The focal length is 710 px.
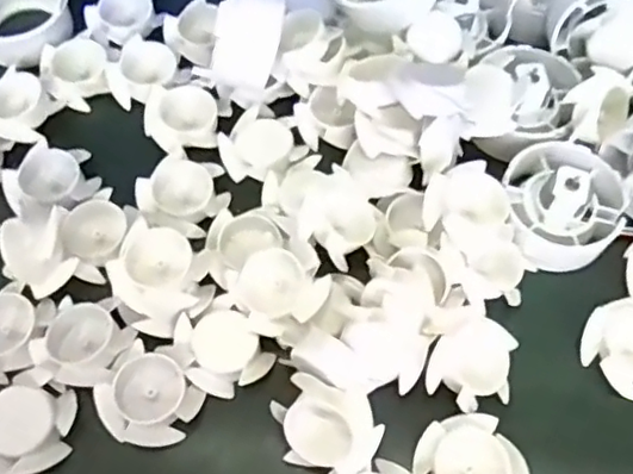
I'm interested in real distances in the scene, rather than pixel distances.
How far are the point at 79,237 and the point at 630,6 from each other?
27.1 cm

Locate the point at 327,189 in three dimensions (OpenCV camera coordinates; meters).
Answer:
(0.005, -0.021, 0.308)

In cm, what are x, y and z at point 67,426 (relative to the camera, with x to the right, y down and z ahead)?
(-9.6, 7.3, 27.2)

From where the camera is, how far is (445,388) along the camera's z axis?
0.282 metres

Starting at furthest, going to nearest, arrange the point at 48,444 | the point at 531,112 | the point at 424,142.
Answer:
the point at 531,112 → the point at 424,142 → the point at 48,444

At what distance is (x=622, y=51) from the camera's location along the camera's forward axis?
0.332m

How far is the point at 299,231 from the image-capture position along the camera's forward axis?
29.7 centimetres

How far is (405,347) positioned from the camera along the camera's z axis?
28.3 centimetres

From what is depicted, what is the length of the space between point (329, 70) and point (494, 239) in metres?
0.115

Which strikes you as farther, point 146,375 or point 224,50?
point 224,50

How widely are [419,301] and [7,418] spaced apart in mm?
166

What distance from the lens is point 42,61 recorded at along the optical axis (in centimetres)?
35.3

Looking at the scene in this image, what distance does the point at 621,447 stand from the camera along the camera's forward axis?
287 mm

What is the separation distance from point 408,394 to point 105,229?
15.3 cm

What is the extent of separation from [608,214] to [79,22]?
280 mm

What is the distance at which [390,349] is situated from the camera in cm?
28.3

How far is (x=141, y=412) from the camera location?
28.5 centimetres

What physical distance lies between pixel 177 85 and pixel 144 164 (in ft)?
0.149

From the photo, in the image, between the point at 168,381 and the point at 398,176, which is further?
the point at 398,176

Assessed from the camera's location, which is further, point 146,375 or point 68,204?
point 68,204

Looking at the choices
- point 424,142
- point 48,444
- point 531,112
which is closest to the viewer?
point 48,444

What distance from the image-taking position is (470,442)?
272 mm

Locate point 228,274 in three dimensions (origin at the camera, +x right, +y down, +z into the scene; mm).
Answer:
(-37, 16, 297)
